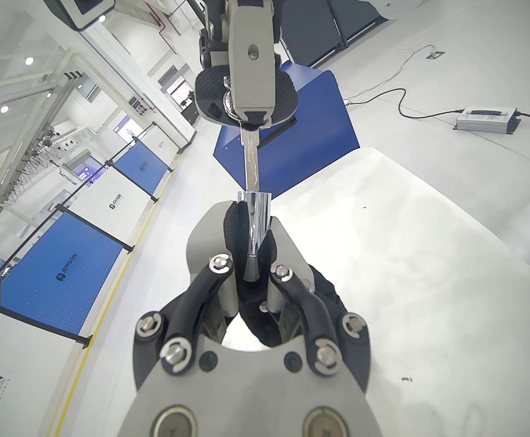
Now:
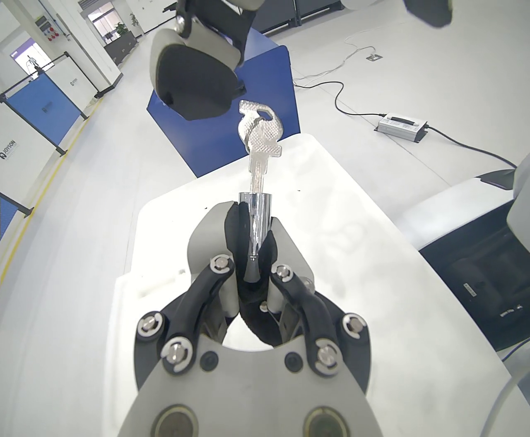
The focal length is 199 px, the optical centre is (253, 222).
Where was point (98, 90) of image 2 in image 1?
[179, 147]
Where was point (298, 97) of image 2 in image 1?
[353, 114]
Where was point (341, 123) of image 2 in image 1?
[410, 129]
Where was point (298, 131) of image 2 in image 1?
[356, 147]
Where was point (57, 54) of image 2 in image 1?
[147, 125]
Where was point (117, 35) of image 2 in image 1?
[190, 101]
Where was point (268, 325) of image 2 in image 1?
on the gripper
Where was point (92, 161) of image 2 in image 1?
[177, 204]
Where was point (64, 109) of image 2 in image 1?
[156, 166]
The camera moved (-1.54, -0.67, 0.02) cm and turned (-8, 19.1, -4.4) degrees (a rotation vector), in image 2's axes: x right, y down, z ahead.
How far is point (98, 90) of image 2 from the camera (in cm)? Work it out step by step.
Match in image 1: (179, 147)
Lens distortion: too large to triangulate
Depth ≈ 484.4 cm
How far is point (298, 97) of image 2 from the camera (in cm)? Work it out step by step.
Match in image 1: (353, 114)
Lens distortion: small
Without the rotation = (353, 114) rotated by (8, -19.1, 4.4) degrees = (293, 95)
Disparity in x = 293 − 298 = -5 px, too small to triangulate
Depth ≈ 190.6 cm
